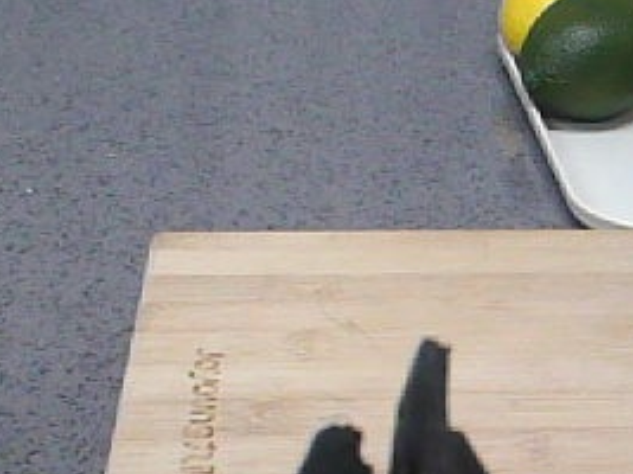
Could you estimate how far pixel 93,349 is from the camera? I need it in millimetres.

424 millimetres.

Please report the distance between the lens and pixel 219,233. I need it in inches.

18.3 inches.

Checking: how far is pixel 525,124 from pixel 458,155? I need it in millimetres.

57 millimetres.

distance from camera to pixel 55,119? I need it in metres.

0.602 metres.

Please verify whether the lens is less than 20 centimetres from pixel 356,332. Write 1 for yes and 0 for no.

0

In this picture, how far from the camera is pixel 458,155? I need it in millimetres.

570 millimetres.

